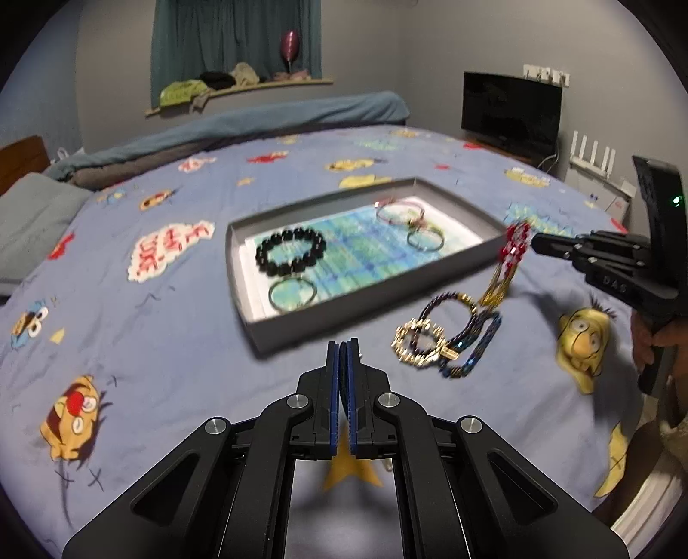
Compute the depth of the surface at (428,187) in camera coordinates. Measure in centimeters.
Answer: Roughly 37.2 cm.
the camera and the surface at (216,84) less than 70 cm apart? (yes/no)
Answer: no
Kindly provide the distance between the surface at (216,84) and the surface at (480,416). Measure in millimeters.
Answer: Straight line: 2499 mm.
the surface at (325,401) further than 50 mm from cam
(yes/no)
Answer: yes
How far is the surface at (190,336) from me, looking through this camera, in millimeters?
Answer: Close to 211 mm.
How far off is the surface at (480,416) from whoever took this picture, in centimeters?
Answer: Approximately 14.5 cm.
